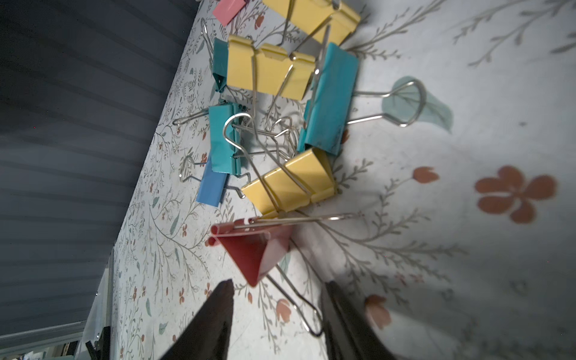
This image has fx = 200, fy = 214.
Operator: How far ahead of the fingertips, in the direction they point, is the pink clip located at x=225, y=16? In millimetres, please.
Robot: ~241 mm
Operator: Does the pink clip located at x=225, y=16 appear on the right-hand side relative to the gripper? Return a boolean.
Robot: false
